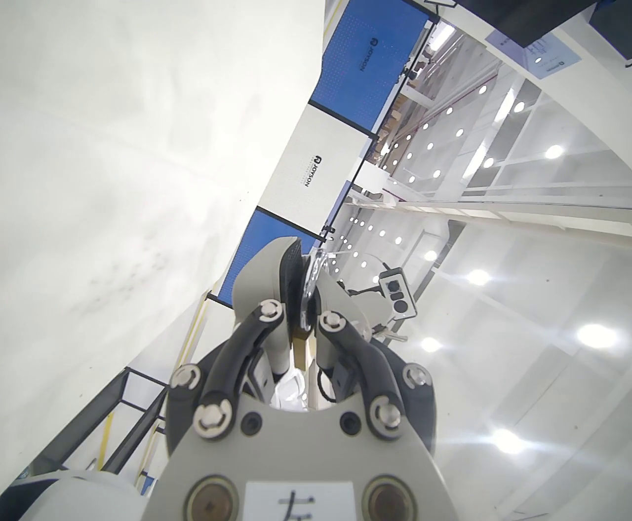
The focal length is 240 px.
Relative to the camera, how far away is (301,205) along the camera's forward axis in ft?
10.352

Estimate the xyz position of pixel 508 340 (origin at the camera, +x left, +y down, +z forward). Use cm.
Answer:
(-506.2, 199.6, 564.5)

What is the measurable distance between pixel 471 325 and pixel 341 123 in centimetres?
661.2

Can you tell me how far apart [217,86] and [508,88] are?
10.158m

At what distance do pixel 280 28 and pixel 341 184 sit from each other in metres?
2.955

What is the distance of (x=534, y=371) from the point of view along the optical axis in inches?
198.84

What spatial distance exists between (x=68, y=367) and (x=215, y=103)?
26.8 centimetres

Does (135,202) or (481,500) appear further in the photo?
(481,500)

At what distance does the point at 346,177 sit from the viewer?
303.7 centimetres

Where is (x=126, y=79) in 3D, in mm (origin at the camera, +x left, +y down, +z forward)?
(96, -97, 117)

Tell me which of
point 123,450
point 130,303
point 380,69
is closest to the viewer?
point 130,303

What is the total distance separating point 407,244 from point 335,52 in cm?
765.3

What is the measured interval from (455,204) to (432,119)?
4.264 metres

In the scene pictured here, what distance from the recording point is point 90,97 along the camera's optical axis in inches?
4.10

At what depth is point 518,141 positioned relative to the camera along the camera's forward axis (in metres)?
6.182

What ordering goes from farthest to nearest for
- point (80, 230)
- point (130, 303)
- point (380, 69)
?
point (380, 69), point (130, 303), point (80, 230)

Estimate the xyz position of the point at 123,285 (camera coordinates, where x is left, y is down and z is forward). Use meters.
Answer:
(0.171, 0.023, 0.214)

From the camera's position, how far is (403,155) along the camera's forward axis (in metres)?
10.161

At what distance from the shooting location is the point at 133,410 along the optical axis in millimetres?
2683

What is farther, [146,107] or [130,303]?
[130,303]

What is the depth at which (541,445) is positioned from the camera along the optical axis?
4.684 m

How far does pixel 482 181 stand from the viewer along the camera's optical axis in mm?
6944

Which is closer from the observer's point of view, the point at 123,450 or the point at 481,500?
the point at 123,450
